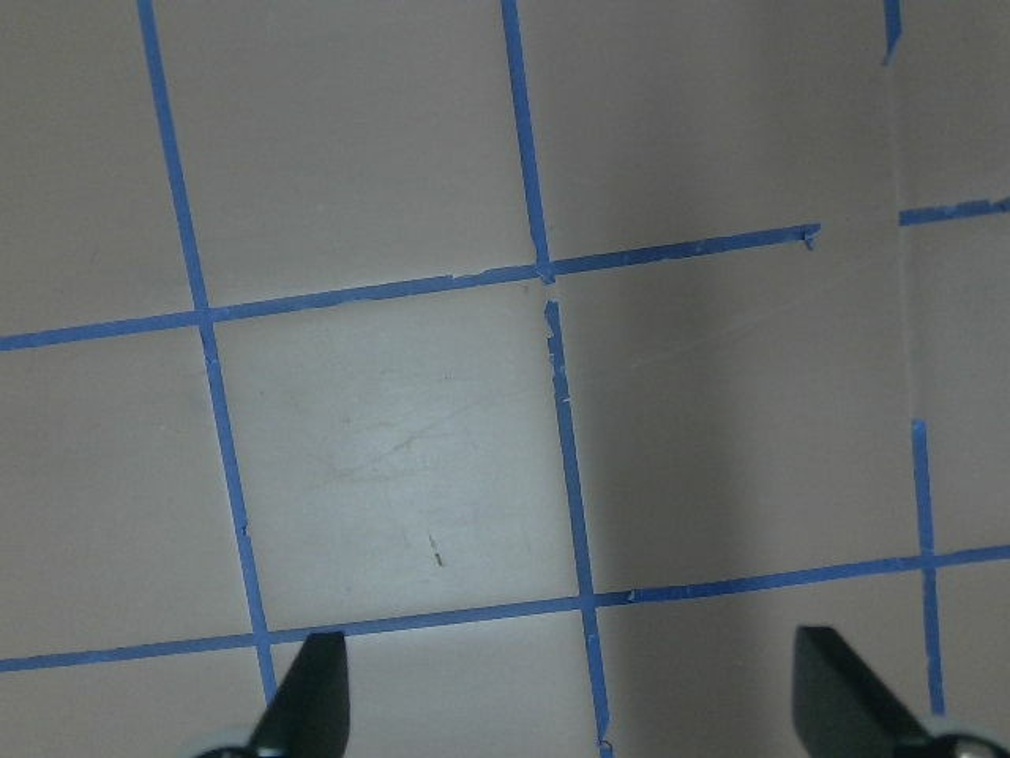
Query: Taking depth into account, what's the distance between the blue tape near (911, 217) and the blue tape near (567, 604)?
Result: 0.351 meters
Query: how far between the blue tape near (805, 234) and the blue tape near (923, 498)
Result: 0.201 meters
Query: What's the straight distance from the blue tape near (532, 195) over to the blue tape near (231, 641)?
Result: 0.389 meters
